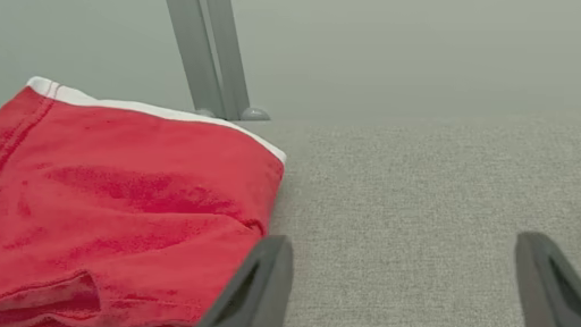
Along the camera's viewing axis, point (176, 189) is 30cm out.
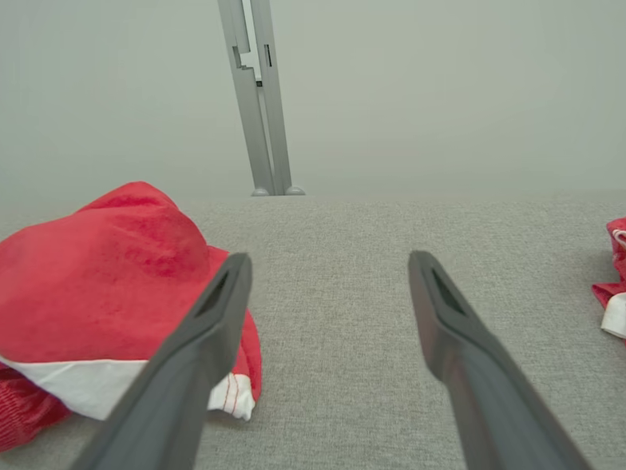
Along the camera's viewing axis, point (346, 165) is 76cm out.
